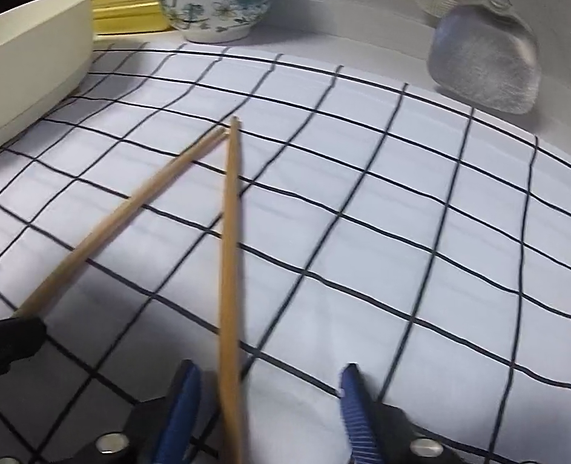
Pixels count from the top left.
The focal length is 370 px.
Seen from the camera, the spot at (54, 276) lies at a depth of 14 cm.
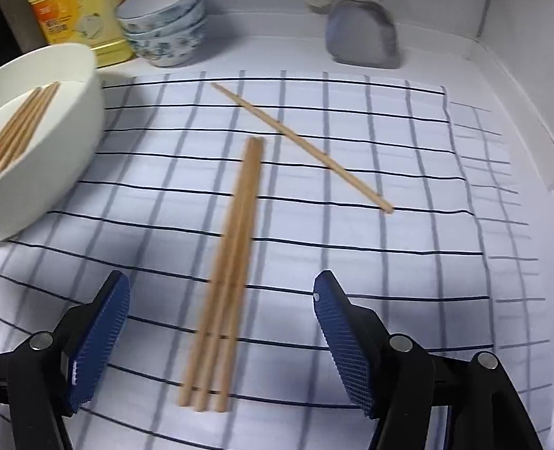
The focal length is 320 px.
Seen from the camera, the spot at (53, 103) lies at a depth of 32 cm.
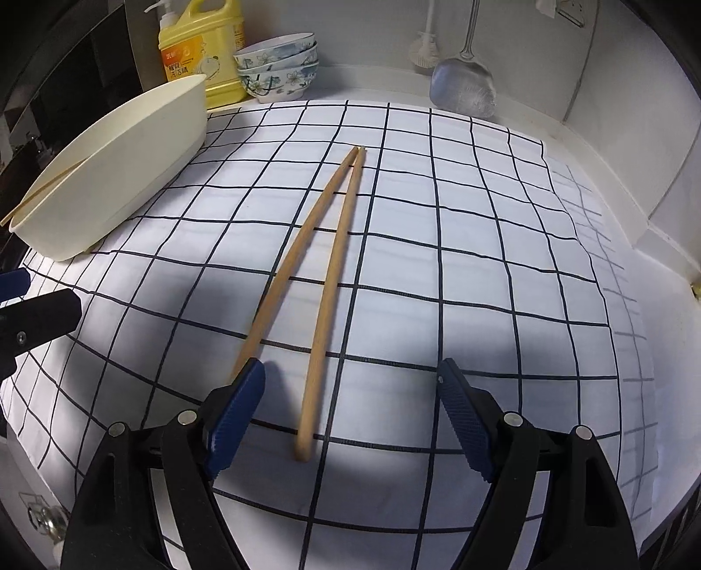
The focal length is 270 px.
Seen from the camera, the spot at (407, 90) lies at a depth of 33 cm.
